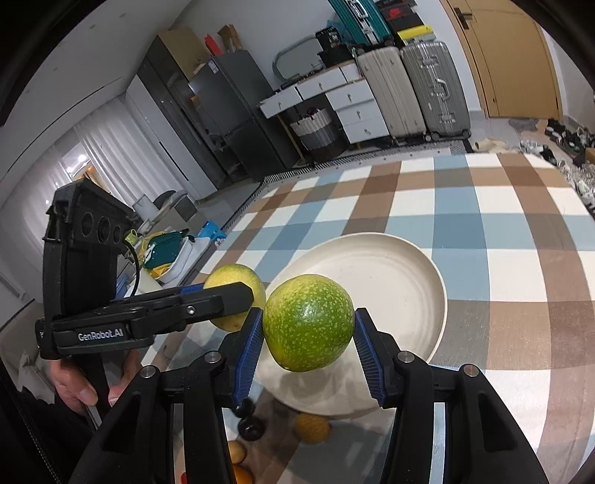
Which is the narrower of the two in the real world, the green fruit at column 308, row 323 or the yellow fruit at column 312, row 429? the yellow fruit
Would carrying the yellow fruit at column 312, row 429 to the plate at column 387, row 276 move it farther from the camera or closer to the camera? farther
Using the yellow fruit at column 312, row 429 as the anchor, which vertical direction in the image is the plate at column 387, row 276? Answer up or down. up
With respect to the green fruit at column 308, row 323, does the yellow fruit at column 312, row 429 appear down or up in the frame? down
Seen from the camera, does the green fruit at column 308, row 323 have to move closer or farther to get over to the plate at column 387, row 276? farther
